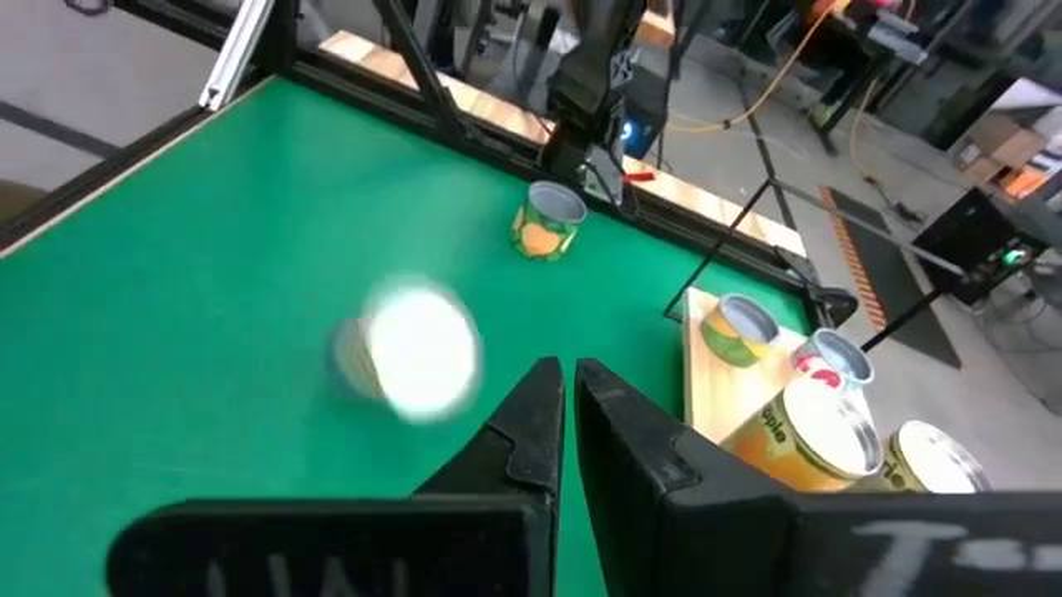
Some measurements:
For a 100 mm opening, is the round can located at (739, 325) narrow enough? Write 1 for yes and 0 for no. 1
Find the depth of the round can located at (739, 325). 500 mm.
